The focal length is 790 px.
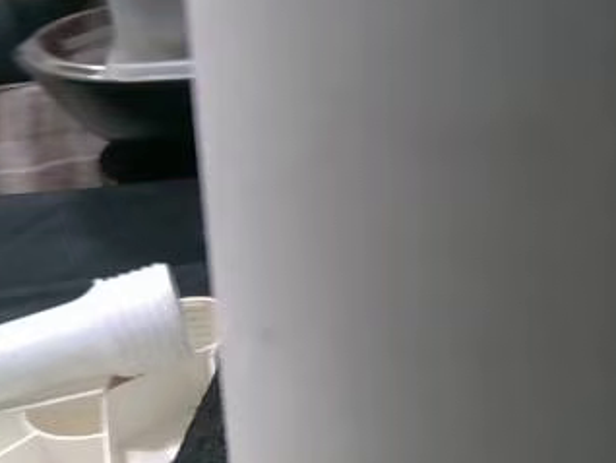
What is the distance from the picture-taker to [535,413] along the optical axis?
0.047 m

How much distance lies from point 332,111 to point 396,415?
2.0 cm

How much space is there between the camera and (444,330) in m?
0.047

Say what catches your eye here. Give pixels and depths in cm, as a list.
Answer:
- leg (558, 299): 4.5 cm

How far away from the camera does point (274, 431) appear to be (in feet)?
0.188

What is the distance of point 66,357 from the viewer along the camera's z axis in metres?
0.297

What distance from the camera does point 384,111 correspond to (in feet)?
0.148

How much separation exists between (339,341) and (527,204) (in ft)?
0.052

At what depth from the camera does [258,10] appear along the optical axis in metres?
0.049

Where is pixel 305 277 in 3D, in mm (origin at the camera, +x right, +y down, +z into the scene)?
(0, 3, 51)

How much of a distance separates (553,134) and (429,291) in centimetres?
1.2

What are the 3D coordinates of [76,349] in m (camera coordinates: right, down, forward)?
(-0.088, 0.045, 0.297)

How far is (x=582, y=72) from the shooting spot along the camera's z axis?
40mm

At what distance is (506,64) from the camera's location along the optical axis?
4.1 cm
